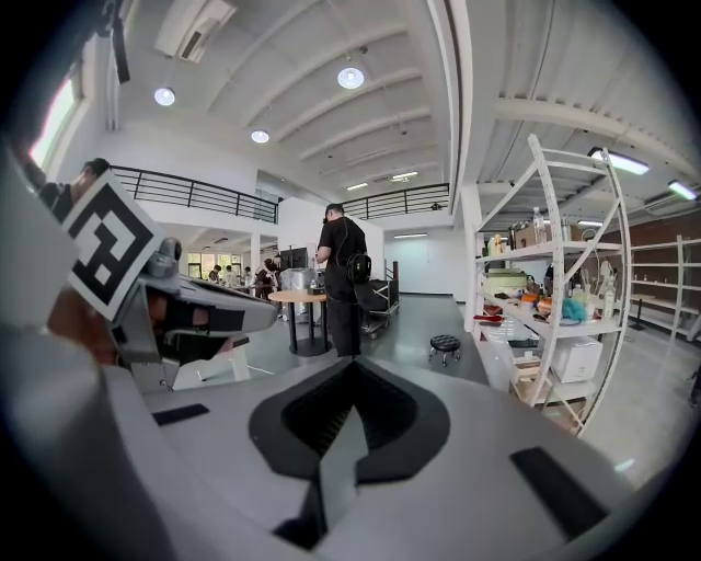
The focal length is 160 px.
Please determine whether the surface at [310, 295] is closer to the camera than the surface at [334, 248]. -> Nope
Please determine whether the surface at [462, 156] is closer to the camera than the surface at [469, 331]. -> Yep
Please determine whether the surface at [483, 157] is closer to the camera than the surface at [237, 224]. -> Yep
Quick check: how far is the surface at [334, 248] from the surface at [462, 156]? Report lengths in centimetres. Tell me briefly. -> Looks like 203 cm.
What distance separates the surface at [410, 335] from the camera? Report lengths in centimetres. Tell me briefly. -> Depth: 235 cm.
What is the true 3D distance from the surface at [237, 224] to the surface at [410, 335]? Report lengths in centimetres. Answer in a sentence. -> It's about 579 cm.
